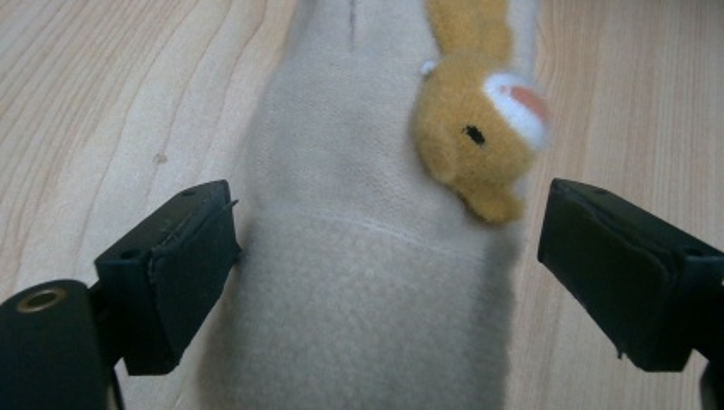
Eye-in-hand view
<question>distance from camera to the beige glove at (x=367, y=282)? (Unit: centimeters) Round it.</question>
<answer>9 centimeters.</answer>
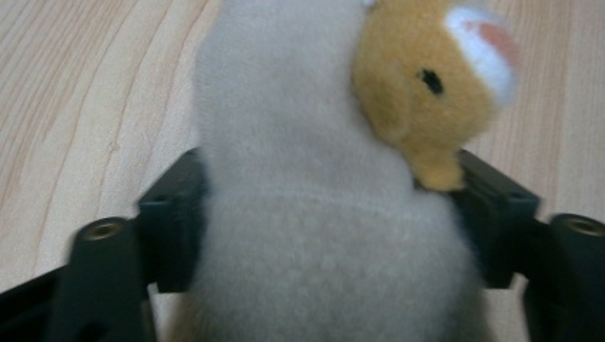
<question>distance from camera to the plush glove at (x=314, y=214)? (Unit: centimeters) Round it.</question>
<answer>7 centimeters.</answer>
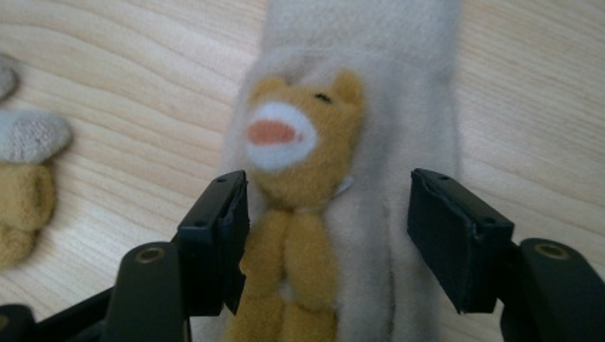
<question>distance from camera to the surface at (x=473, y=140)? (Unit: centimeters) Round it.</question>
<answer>12 centimeters.</answer>
